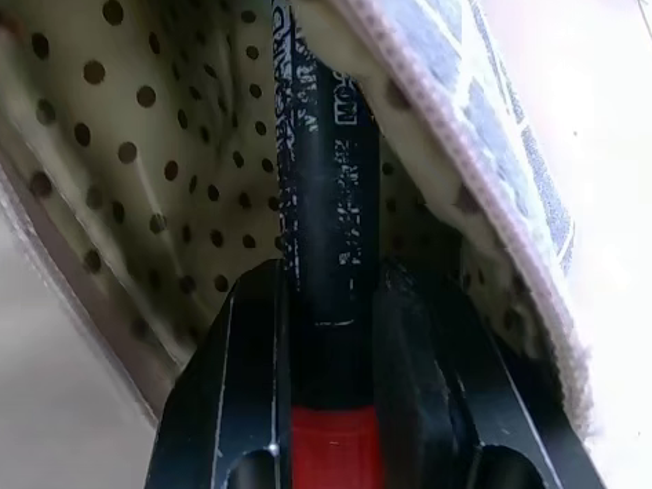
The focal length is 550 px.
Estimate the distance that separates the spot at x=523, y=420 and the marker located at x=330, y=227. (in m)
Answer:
0.039 metres.
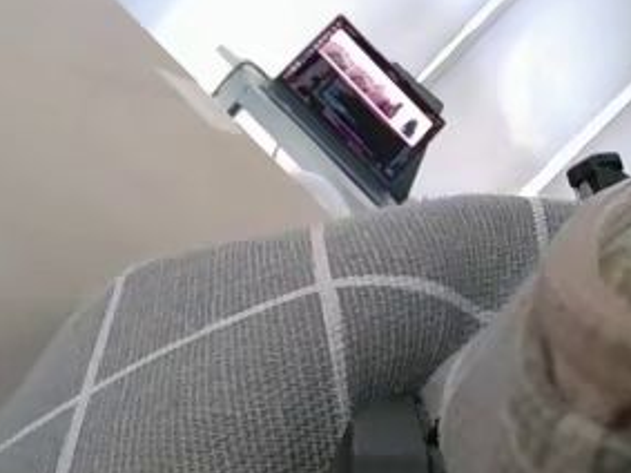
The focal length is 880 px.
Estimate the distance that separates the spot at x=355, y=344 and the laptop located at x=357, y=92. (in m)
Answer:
1.427 metres.
